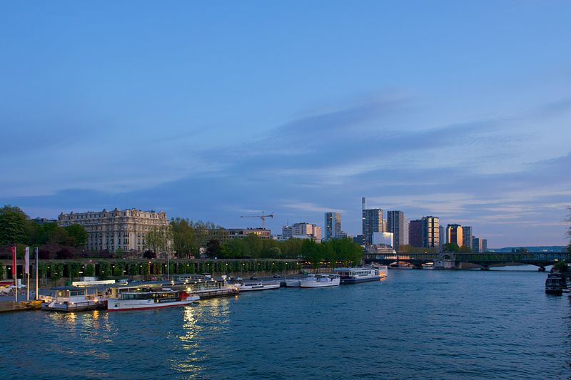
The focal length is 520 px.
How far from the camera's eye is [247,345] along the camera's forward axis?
55.0 metres

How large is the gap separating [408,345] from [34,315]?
51.4 m

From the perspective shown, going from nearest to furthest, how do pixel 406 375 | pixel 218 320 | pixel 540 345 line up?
pixel 406 375
pixel 540 345
pixel 218 320

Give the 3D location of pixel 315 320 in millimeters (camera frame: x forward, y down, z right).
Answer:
(73125, 18330, 4257)

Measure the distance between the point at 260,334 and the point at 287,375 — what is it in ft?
57.4

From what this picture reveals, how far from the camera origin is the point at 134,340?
5672 centimetres

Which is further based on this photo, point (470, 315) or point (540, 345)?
point (470, 315)

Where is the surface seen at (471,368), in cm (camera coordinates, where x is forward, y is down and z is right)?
(4669, 1599, 1666)

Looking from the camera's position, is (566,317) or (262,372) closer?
(262,372)

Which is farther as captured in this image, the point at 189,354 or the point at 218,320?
the point at 218,320

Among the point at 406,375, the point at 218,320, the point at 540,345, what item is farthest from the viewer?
the point at 218,320

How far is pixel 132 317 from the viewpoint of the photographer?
74.3 metres

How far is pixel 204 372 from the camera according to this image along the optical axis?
44.4m

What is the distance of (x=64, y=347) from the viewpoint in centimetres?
5244

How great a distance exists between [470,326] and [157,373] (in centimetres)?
4303

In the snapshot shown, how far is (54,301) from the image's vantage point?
7950cm

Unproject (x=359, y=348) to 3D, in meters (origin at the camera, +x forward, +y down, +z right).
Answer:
(54.34, 16.52, 7.70)

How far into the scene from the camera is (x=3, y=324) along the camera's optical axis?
64250mm

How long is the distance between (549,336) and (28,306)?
71560 millimetres

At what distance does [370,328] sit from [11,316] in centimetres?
4891

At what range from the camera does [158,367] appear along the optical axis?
45812 mm

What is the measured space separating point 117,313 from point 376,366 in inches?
1826

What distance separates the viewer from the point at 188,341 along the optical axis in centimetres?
5653
